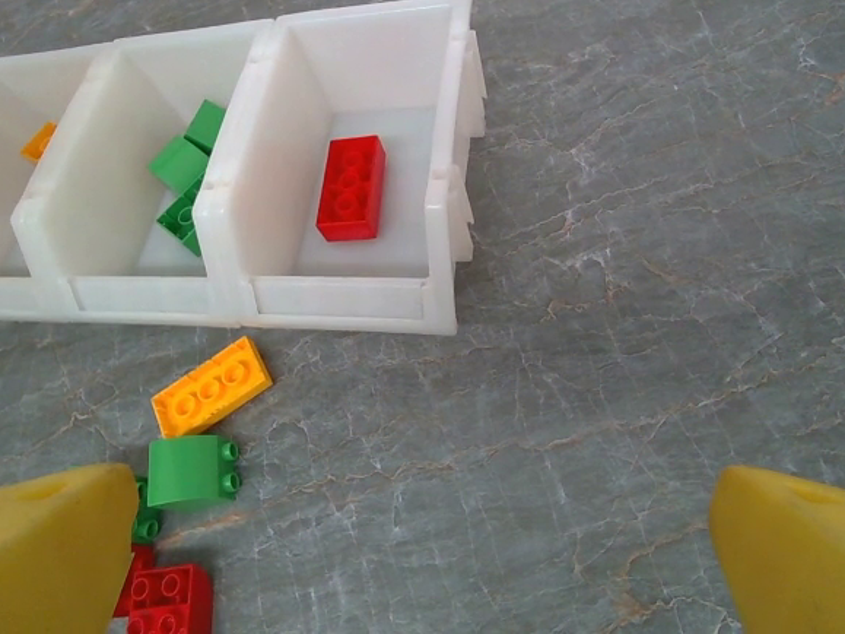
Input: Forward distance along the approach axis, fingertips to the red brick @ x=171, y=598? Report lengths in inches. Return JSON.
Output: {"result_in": 4.0}
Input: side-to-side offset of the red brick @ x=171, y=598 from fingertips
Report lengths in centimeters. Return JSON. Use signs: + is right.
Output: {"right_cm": -11.7}
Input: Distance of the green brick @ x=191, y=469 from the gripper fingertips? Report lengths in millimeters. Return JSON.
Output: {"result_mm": 229}
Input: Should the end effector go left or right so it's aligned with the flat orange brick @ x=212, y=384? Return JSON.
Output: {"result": "left"}
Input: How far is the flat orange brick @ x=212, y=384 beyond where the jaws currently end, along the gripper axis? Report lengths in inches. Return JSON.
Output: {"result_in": 7.5}
